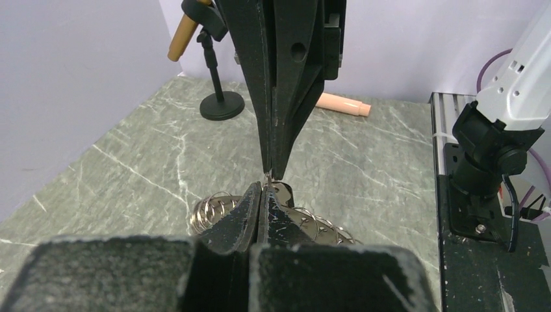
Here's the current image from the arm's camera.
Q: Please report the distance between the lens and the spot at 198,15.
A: 0.529 m.
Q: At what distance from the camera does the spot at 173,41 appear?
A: 0.583 m.
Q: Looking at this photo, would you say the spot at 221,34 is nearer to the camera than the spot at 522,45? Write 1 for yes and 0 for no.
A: 0
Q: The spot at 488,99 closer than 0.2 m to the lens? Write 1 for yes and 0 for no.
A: 0
